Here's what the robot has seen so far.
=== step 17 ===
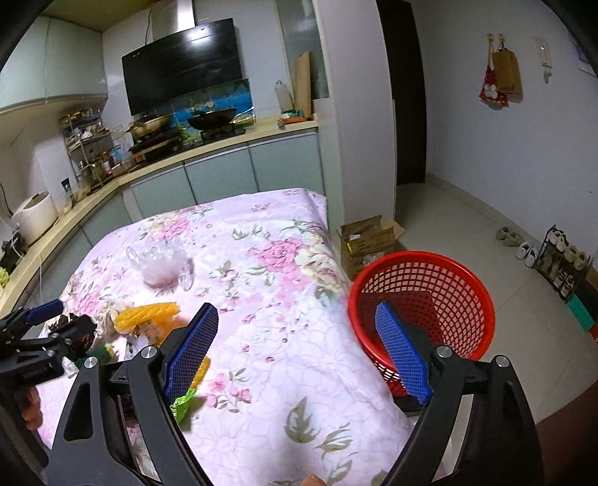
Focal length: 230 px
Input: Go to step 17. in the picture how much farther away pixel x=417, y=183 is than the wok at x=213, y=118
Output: About 100.6 centimetres.
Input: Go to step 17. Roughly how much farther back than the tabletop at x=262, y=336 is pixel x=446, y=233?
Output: About 115.9 centimetres.
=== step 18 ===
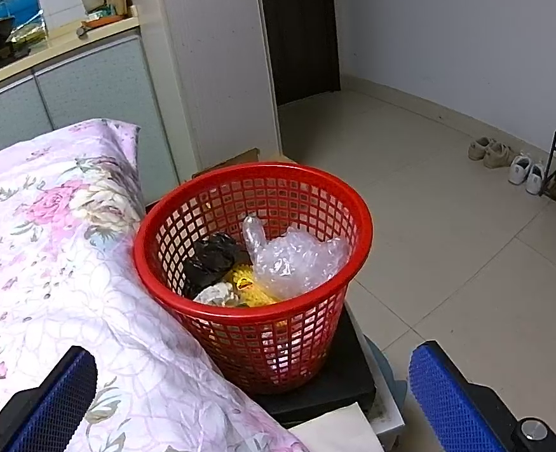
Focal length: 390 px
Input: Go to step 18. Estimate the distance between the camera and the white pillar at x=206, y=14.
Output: About 99.9 centimetres.
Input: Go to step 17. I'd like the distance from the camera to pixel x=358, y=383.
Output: About 17.6 centimetres.
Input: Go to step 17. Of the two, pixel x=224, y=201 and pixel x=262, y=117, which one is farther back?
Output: Pixel x=262, y=117.
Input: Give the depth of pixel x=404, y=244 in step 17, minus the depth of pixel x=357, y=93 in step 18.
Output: -103.7 centimetres.
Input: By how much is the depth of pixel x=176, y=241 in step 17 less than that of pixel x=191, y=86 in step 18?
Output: 65.1 centimetres.
